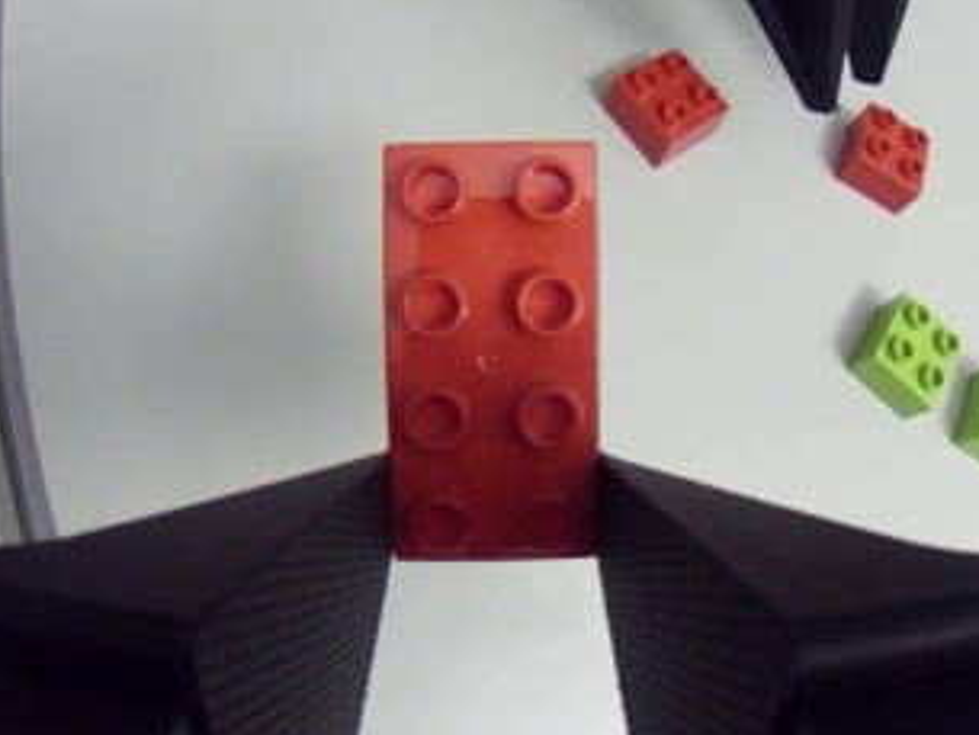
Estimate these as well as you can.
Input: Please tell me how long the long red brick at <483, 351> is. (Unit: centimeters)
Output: 6.4 centimeters
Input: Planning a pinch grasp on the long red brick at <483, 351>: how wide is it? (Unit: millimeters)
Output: 32 millimeters
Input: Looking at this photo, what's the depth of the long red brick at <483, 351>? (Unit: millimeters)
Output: 108 millimeters
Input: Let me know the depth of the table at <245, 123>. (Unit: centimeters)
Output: 24.9 centimeters
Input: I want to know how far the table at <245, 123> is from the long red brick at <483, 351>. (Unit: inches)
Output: 7.1 inches
